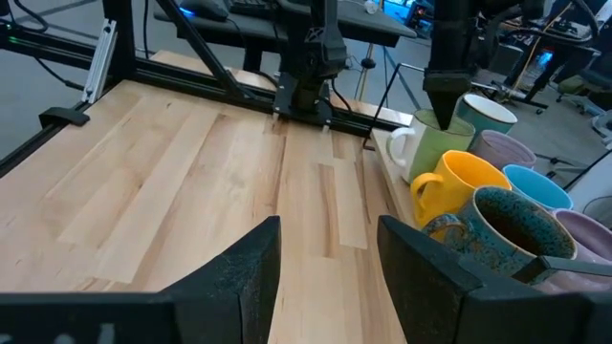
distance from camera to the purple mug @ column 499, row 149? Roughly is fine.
47 cm

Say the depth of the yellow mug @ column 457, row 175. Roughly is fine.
42 cm

